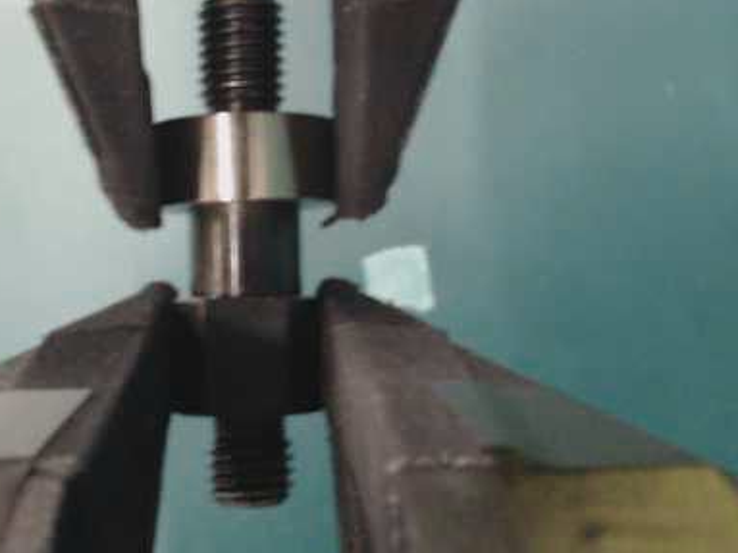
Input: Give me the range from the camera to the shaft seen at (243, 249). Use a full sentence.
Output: The photo places the shaft seen at (243, 249) at a depth of 15.3 centimeters.
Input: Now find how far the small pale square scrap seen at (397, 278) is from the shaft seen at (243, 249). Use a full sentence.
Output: The distance of the shaft seen at (243, 249) from the small pale square scrap seen at (397, 278) is about 8.6 centimeters.
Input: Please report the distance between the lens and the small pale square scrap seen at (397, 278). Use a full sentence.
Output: The scene depth at the small pale square scrap seen at (397, 278) is 23.6 centimeters.
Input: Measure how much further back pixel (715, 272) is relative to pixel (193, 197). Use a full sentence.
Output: The distance from the camera to pixel (715, 272) exceeds that to pixel (193, 197) by 8.4 centimeters.
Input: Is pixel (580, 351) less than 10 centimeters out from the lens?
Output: No.
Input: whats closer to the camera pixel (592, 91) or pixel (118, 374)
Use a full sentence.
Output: Between pixel (592, 91) and pixel (118, 374), the one more in the foreground is pixel (118, 374).
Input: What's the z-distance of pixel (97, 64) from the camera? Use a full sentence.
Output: The distance from the camera to pixel (97, 64) is 11.9 centimeters.
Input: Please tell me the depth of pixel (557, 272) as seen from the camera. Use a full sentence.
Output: The z-distance from the camera to pixel (557, 272) is 23.5 centimeters.
